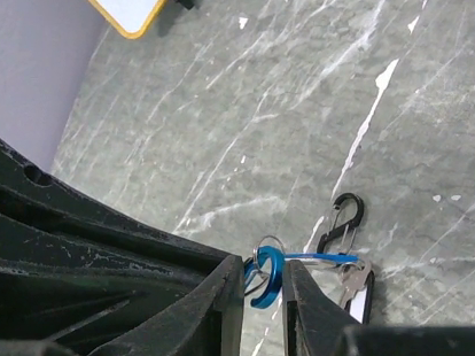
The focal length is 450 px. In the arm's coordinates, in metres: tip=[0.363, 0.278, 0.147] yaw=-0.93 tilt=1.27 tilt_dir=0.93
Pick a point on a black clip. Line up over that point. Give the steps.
Black clip: pixel (339, 231)
Going straight down, the gripper lands at: (443, 292)
Error right in the picture ≈ -0.063 m
Error up in the picture ≈ 0.042 m
Picture right, in the arm's axes = (cos(yaw), sin(yaw)) = (cos(-0.93), sin(-0.93)) = (0.598, -0.802)
Picture up, in the arm's axes = (-sin(yaw), cos(yaw)) = (0.802, 0.598)
Move = error right × picture right + error up × picture up = -0.063 × (0.598, -0.802) + 0.042 × (0.802, 0.598) = (-0.004, 0.076) m
Goal = tip + move = (0.363, 0.278) + (-0.004, 0.076) = (0.359, 0.354) m
Distance to move = √((-0.004)² + 0.076²) = 0.076 m
Lined up before moving (within 0.02 m)? 0.076 ≥ 0.02, so no
